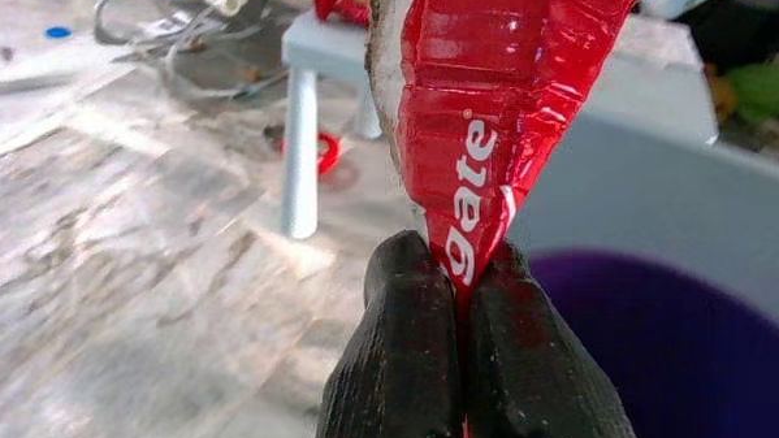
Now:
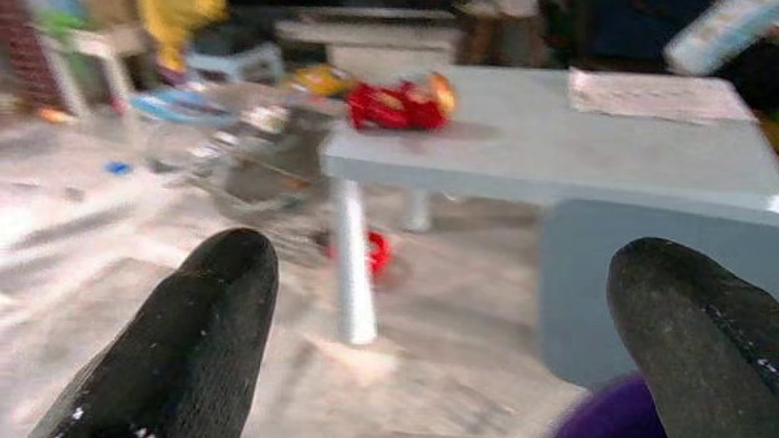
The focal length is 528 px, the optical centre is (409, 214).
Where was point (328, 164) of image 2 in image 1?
[287, 50]
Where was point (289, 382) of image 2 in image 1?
[227, 266]
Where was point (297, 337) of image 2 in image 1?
[239, 225]
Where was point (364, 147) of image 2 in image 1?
[327, 39]
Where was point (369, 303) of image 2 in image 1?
[313, 198]
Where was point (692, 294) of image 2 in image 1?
on the gripper
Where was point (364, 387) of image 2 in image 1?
[300, 278]
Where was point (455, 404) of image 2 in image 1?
hidden
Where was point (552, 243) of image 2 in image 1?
hidden
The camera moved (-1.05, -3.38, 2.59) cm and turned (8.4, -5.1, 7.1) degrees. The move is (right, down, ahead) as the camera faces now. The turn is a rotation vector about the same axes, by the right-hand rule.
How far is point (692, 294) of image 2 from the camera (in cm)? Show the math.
In image 1: it moves with the camera, so can't triangulate
Estimated depth ≈ 7.7 cm
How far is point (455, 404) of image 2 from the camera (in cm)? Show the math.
In image 1: hidden, so can't triangulate
Estimated depth ≈ 100.0 cm
